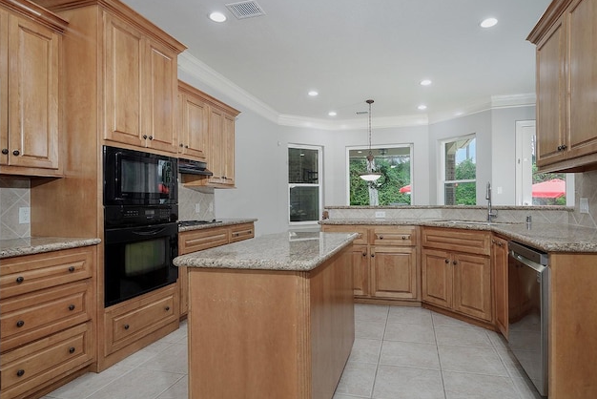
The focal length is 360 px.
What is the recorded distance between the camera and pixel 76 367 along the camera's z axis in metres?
2.24

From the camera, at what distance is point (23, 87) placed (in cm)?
218

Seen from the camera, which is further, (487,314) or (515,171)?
(515,171)

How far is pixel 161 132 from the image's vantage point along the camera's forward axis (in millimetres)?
2950

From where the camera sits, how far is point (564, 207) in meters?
3.02

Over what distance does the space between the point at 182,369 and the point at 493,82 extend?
5.07m

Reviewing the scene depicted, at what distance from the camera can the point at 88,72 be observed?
7.81 ft

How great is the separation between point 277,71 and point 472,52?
2.22 meters

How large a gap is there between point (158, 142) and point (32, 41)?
3.29 feet

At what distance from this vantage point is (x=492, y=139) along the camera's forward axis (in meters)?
5.55

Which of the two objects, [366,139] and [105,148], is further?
[366,139]

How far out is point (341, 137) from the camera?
7219mm

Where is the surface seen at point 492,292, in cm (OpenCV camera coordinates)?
(165, 79, 304)

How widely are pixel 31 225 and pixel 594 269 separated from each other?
348cm

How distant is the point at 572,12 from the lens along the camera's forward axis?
6.88ft

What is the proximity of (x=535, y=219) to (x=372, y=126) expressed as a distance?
4.19 m

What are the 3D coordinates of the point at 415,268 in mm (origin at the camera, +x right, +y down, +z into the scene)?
(1231, 728, 3761)

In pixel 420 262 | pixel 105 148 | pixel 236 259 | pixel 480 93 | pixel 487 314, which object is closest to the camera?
pixel 236 259

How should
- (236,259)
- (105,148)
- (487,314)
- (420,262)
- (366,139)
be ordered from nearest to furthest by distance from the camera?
(236,259) → (105,148) → (487,314) → (420,262) → (366,139)

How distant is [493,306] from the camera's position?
3.02 meters

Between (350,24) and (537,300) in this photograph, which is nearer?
(537,300)

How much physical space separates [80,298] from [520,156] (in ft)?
19.3

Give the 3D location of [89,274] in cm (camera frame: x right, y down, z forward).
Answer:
(-136, 49, 232)
